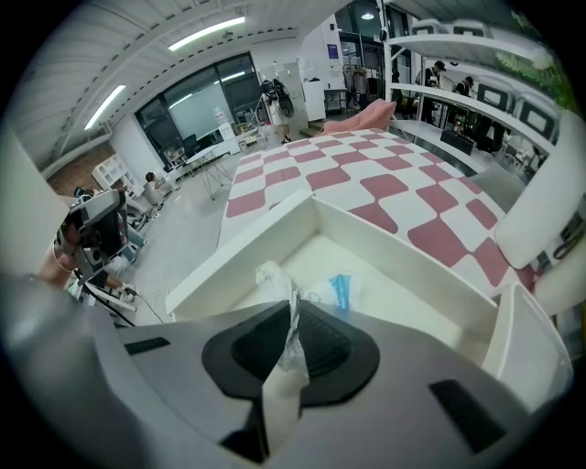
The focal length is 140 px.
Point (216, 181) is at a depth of 2.43m.
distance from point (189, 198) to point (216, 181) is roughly 0.63m
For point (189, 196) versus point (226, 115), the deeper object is point (226, 115).
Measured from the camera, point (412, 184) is 0.21m away.
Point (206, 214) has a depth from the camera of 1.78m.
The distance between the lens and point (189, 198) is 2.30m.
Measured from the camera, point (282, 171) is 0.33m away.
